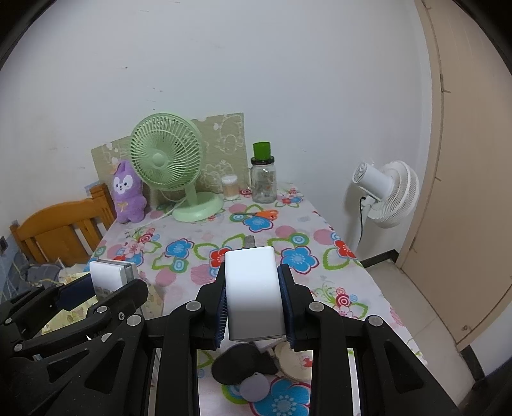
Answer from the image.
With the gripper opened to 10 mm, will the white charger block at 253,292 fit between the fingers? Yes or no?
No.
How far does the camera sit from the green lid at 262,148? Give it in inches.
That's 21.2 in.
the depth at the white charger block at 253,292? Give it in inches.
3.4 in, roughly.
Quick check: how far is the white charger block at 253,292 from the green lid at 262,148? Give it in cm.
Roughly 51.2 cm.
